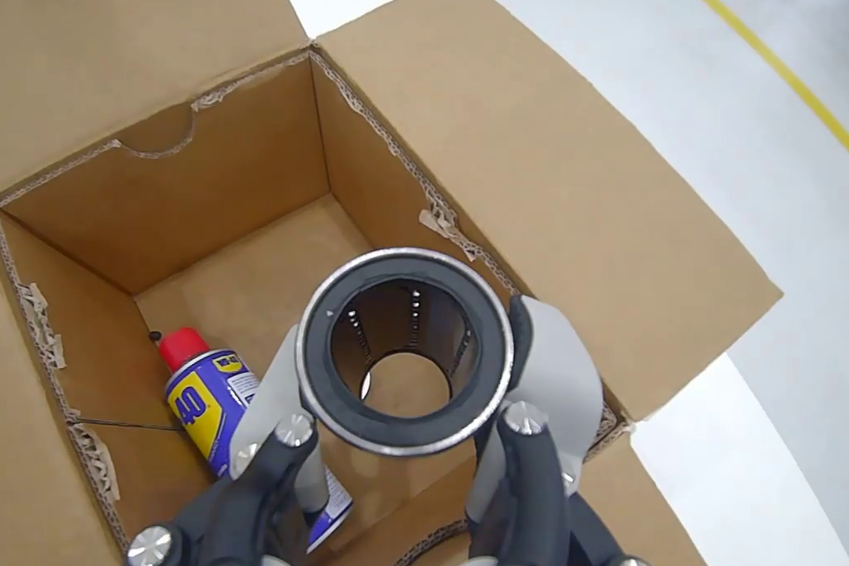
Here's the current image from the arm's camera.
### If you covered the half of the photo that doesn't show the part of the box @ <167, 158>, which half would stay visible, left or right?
left

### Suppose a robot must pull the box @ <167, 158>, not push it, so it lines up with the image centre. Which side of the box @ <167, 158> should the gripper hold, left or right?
right

